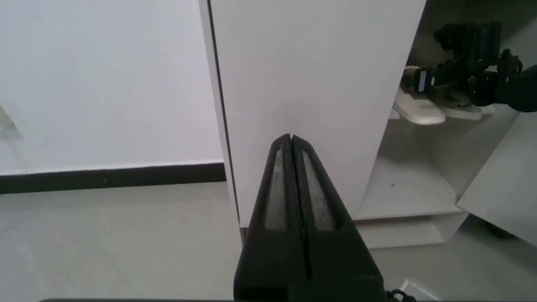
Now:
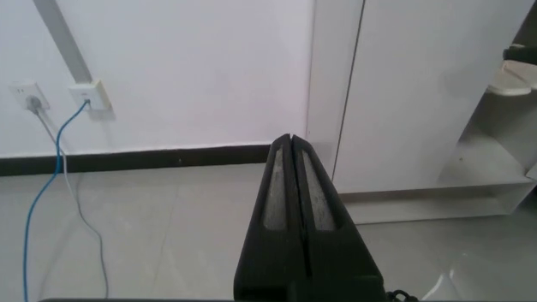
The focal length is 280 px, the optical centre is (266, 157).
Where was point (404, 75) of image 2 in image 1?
[283, 103]
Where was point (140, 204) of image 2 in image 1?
[52, 230]
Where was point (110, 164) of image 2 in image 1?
[27, 185]
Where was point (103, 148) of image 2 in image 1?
[15, 169]
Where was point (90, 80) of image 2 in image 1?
out of view
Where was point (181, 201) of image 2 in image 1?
[96, 226]
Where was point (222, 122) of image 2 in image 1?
[140, 142]
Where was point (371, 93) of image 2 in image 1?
[249, 123]
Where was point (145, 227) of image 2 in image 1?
[50, 257]
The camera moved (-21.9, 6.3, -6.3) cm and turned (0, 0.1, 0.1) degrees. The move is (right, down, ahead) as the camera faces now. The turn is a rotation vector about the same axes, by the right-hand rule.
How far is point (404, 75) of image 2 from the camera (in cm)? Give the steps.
In image 1: (283, 103)
Lens distortion: small
With the camera's turn undone = (283, 103) rotated by (0, -0.1, -0.1) degrees = (282, 103)
Disparity in x = 282 - 404 = -122 px
Pixels from centre = 282 - 266 = 16 px
Depth = (focal length * move right - pixels from centre * move ahead) / disparity = (280 * (-21.9) - 16 * (-6.3)) / (-122) = (-6132 - (-100.8)) / (-122) = -6031.2 / (-122) = 49.4 cm
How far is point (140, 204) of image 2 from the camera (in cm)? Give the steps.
In image 1: (52, 230)
Lens distortion: small
With the camera's turn undone = (52, 230) rotated by (0, -0.1, -0.1) degrees = (51, 230)
Disparity in x = 51 - 140 = -89 px
Pixels from centre = 51 - 266 = -215 px
Depth = (focal length * move right - pixels from centre * move ahead) / disparity = (280 * (-21.9) - (-215) * (-6.3)) / (-89) = (-6132 - 1354.5) / (-89) = -7486.5 / (-89) = 84.1 cm
